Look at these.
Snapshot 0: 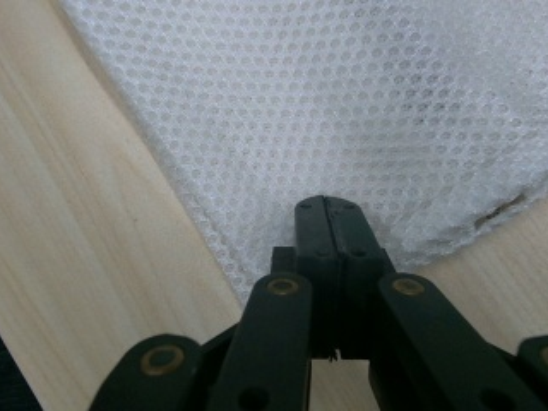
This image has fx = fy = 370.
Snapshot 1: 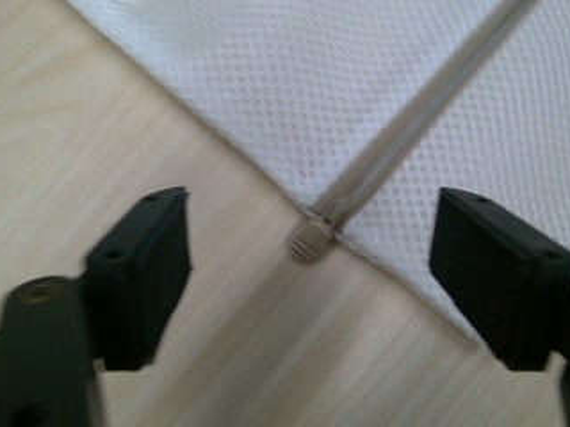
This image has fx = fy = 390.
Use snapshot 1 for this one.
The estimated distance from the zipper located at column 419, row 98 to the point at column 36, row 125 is 15 centimeters.
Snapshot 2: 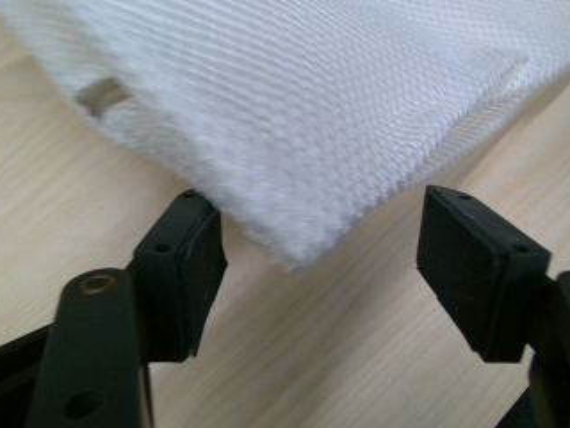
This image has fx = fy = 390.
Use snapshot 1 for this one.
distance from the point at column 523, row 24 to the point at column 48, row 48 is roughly 20 centimeters
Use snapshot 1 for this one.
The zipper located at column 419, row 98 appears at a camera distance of 16 centimeters.
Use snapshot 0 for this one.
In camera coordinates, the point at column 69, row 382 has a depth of 12 centimeters.
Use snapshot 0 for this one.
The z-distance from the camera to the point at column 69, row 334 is 12 centimeters.
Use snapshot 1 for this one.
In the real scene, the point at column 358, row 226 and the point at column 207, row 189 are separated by 6 centimeters, point to point.
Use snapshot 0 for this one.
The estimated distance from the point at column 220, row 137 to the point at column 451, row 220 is 7 centimeters.
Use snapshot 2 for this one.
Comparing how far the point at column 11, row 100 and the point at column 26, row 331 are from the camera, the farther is the point at column 11, row 100.
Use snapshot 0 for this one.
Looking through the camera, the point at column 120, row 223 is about 12 centimeters away.
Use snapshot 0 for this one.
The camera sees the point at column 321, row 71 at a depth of 11 centimeters.
